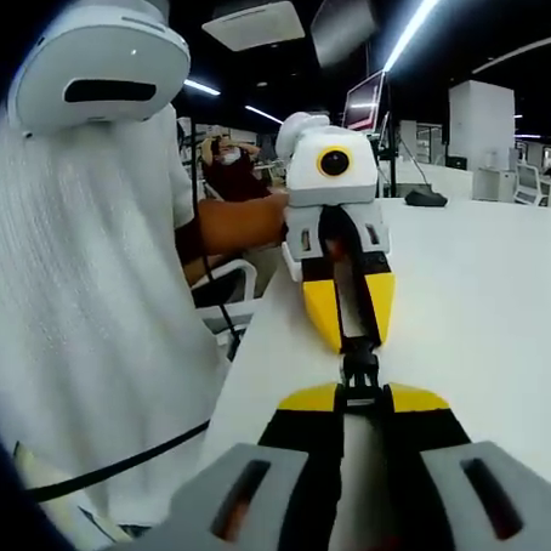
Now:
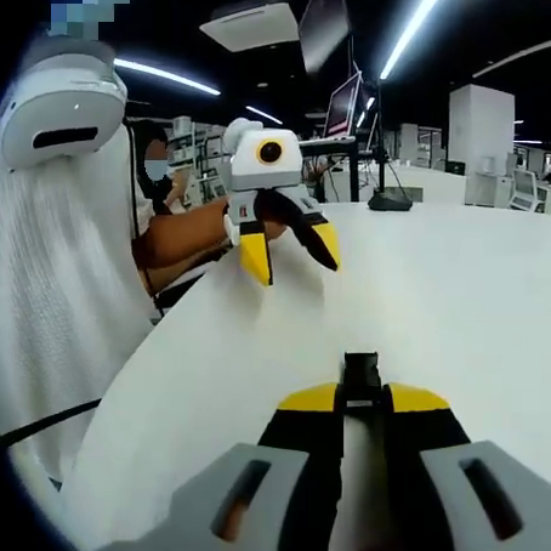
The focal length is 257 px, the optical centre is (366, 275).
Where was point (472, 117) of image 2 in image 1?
[473, 112]
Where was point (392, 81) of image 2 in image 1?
[392, 79]
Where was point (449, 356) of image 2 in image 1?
[547, 324]
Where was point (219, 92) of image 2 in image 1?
[218, 92]
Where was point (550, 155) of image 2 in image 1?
[549, 149]
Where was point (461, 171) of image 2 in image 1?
[463, 166]
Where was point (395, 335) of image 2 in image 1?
[502, 312]
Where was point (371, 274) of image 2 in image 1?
[452, 263]
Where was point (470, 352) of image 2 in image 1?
out of view
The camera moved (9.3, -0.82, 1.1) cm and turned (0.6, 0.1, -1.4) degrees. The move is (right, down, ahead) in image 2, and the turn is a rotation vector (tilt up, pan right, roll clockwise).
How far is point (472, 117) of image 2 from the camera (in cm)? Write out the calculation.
Same point in image 1: (473, 112)
Lens distortion: too large to triangulate
Depth: about 383.3 cm
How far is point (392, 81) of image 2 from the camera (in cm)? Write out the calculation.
Same point in image 1: (392, 79)
Lens distortion: too large to triangulate
Depth: about 420.1 cm
